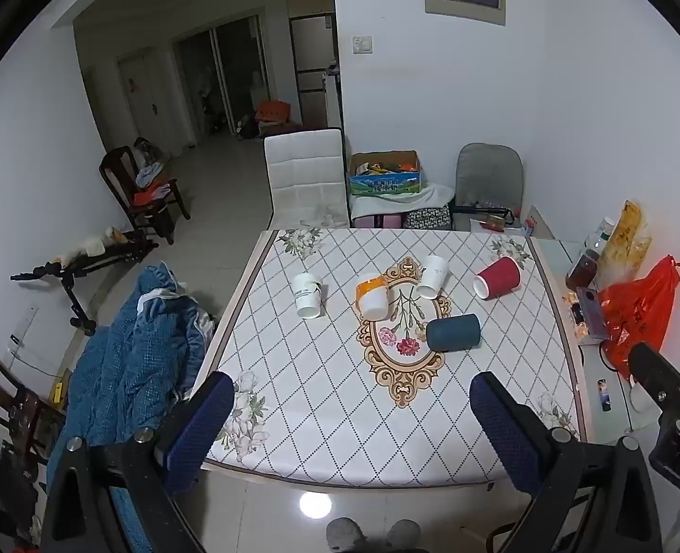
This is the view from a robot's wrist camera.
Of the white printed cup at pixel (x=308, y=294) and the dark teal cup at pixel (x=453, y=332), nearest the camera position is the dark teal cup.
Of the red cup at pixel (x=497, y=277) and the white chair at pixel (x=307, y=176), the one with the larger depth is the white chair.
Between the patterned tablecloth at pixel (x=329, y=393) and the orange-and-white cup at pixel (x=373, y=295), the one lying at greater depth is the orange-and-white cup.
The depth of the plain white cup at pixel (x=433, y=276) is 65.8 cm.
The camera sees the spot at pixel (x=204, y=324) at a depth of 112.8 cm.
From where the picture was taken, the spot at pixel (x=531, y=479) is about 5.7 cm away.
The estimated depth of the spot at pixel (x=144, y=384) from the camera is 84.2 cm.
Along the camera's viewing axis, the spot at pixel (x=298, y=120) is 371.6 cm out.
